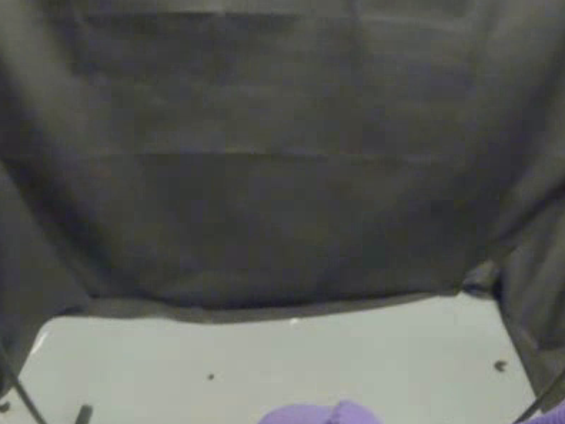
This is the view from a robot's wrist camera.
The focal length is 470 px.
**Camera distance of the spot at pixel (157, 213)? Roughly is fine. Tell me briefly.**
Its depth is about 42 in.

**The spot at pixel (267, 130) is it farther from camera than the spot at pixel (481, 179)?**
no

**Need to know the nearer one: the spot at pixel (67, 350) or the spot at pixel (234, 304). Tell me briefly.**
the spot at pixel (67, 350)

